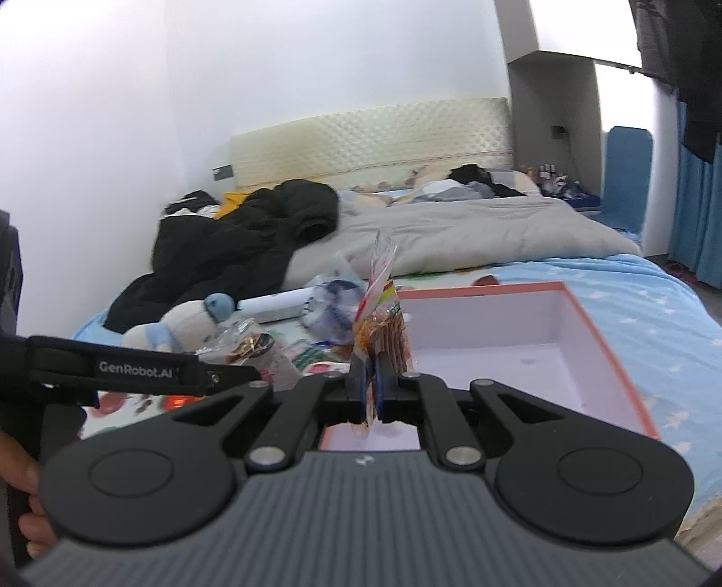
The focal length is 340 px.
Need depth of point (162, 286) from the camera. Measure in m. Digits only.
0.812
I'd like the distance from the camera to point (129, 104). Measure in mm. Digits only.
1464
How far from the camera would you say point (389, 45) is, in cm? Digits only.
170.3
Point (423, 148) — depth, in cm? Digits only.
188.8
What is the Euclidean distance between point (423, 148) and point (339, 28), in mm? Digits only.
977
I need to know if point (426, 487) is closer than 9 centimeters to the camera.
yes
